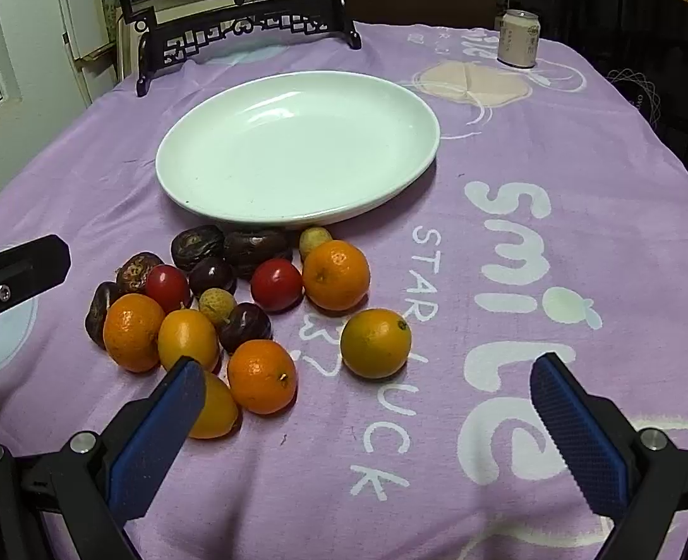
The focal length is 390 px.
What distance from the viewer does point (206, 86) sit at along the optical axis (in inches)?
19.67

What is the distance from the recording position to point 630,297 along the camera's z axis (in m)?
0.215

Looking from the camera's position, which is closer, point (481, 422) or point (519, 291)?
point (481, 422)

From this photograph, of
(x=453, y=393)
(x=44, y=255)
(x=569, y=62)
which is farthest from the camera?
(x=569, y=62)

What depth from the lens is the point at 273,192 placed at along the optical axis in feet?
1.002

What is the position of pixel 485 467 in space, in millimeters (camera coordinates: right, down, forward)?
(67, 93, 166)

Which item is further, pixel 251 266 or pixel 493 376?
pixel 251 266

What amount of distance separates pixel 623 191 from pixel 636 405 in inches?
8.47

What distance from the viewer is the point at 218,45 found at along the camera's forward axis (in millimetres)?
575

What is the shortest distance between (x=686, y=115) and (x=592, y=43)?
1.628ft

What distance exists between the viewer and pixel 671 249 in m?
0.235

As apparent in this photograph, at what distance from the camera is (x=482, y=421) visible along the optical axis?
0.183 metres

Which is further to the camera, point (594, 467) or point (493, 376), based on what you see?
point (493, 376)

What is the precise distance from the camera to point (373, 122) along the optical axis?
0.366 meters

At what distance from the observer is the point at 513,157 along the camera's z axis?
0.329 m

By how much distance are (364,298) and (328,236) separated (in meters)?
0.047

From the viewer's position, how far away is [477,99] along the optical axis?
1.346ft

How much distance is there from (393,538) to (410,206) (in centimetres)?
23.2

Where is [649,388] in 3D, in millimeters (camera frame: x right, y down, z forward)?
(180, 70, 173)

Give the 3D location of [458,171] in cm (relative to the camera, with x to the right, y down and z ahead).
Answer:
(10.0, -9.5, 32.1)

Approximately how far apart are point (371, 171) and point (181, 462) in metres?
0.258

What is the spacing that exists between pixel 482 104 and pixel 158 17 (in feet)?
4.527

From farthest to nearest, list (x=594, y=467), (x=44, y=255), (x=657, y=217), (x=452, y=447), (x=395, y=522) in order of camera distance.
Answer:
(x=657, y=217)
(x=452, y=447)
(x=395, y=522)
(x=44, y=255)
(x=594, y=467)
